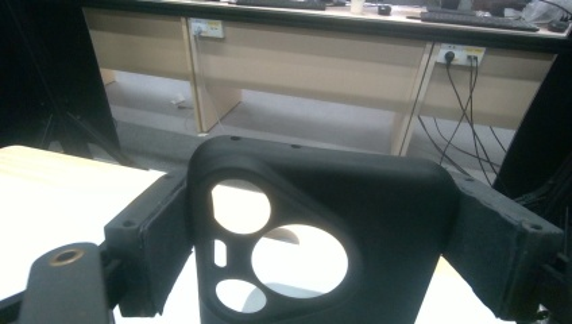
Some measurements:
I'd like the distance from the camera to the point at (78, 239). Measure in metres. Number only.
0.34
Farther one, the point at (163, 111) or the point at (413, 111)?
point at (163, 111)
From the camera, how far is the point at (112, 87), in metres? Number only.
2.45
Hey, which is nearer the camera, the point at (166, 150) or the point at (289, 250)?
point at (289, 250)
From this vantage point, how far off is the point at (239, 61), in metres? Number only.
1.54
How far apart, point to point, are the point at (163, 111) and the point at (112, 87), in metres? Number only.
0.72
